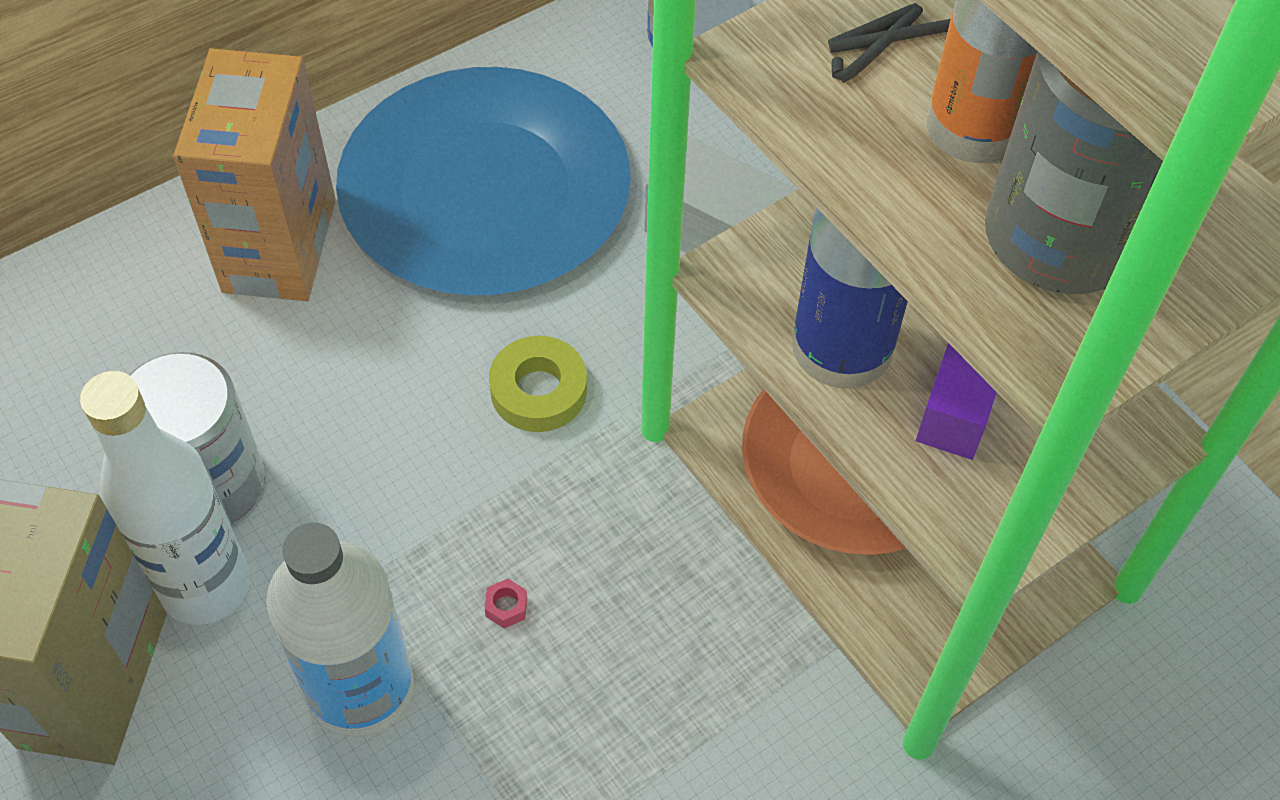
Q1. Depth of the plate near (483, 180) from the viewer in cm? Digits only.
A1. 122

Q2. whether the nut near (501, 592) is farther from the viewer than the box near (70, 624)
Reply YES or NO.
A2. YES

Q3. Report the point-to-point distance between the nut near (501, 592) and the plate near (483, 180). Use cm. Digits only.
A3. 35

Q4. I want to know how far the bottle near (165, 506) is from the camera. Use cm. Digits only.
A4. 91

